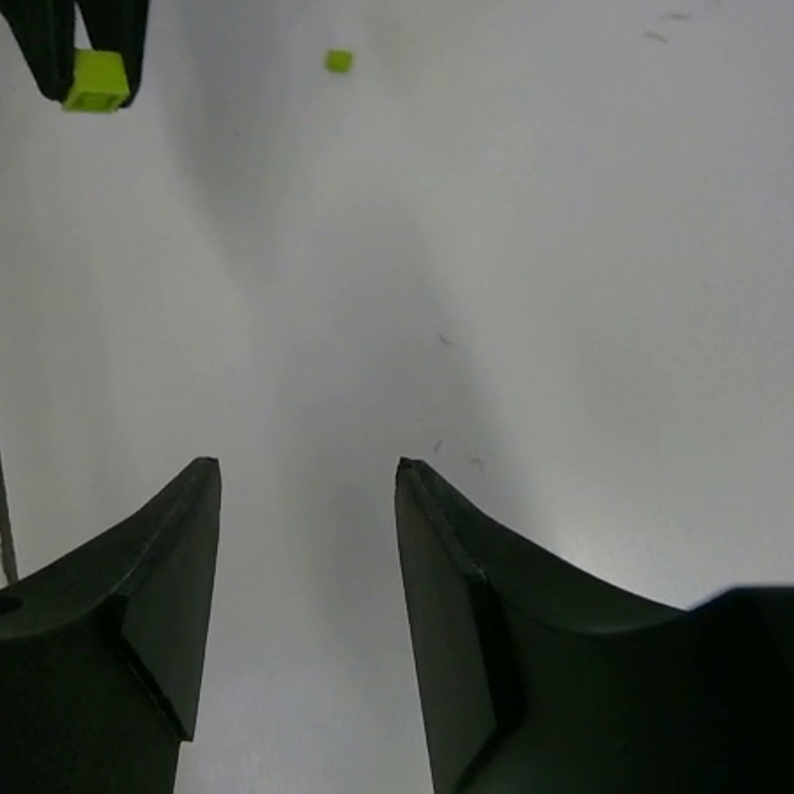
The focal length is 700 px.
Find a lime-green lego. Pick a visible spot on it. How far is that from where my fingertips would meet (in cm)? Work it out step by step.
Where the fingertips would meet: pixel (305, 479), depth ≈ 14.9 cm
Lime-green lego: pixel (99, 91), depth ≈ 20.6 cm
Forward = object depth − fingertip depth = 20.6 − 14.9 = 5.7 cm
Right of the fingertips ≈ -6.2 cm
Down from the fingertips ≈ -10.7 cm
Distance = √(forward² + right² + down²) = √(5.7² + (-6.2)² + (-10.7)²) = 13.6 cm
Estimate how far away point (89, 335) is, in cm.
45.1
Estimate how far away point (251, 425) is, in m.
0.41
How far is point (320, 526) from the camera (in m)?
0.38
